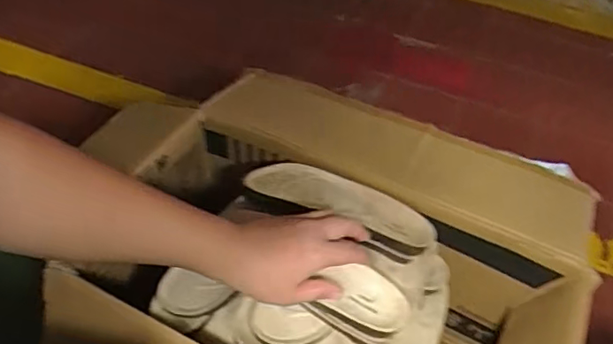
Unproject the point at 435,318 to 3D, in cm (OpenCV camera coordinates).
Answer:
(18.7, 21.2, 76.6)

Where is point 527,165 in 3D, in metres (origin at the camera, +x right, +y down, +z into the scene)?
(0.337, -0.009, 0.811)

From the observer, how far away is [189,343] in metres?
0.605

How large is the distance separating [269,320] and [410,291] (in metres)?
0.202

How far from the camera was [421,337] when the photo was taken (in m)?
0.754

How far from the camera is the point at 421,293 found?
75.4 cm

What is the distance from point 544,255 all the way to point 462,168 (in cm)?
18.8

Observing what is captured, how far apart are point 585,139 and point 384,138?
721 mm

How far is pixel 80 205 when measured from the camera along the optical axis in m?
0.472

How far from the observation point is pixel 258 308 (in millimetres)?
663

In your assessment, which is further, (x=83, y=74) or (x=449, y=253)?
(x=83, y=74)

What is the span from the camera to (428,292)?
0.760 meters

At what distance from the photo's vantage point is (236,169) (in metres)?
0.906

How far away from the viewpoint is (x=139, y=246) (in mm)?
515

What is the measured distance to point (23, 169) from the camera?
0.436 metres

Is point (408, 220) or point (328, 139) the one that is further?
point (328, 139)

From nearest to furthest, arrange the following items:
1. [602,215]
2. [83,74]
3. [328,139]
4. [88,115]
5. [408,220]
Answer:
[408,220] → [328,139] → [602,215] → [88,115] → [83,74]

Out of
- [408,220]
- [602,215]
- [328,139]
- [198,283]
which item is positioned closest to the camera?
[198,283]

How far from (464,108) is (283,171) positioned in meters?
0.789

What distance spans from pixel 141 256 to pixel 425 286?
402mm

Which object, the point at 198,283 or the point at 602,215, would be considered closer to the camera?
the point at 198,283

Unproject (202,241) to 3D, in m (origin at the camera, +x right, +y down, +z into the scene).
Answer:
(-0.101, 0.069, 0.536)

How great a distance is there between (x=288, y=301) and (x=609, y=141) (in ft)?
3.624
